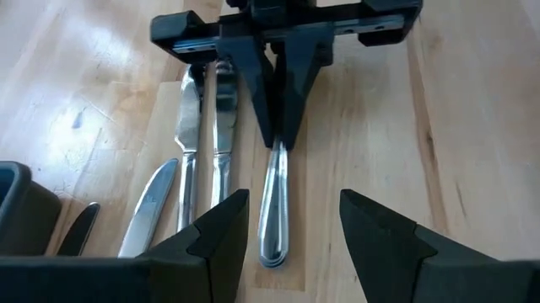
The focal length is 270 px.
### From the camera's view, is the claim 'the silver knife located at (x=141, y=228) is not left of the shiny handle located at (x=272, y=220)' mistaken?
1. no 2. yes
2.

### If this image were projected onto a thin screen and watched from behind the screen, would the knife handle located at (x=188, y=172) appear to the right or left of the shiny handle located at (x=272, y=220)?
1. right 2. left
1.

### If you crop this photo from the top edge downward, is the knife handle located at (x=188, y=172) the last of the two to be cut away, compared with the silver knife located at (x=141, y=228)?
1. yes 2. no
2.

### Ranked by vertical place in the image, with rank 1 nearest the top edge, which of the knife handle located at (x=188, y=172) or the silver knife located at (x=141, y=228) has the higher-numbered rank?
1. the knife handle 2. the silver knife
2.

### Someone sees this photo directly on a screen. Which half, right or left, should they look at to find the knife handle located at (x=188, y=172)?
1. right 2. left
2.

